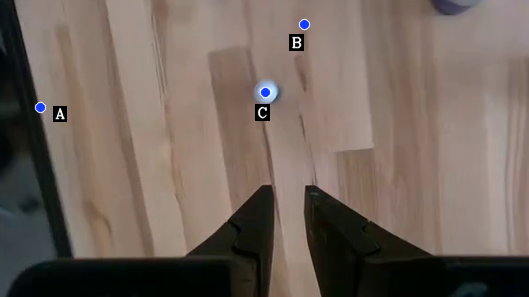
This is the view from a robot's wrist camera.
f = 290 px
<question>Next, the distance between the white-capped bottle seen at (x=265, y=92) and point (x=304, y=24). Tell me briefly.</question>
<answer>About 7.4 centimeters apart.</answer>
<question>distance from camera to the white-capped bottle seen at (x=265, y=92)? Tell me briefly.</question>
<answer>Looks like 21.0 centimeters.</answer>
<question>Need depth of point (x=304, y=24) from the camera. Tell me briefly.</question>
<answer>It's about 23.6 centimeters away.</answer>
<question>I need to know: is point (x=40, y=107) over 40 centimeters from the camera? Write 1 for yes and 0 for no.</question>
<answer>0</answer>
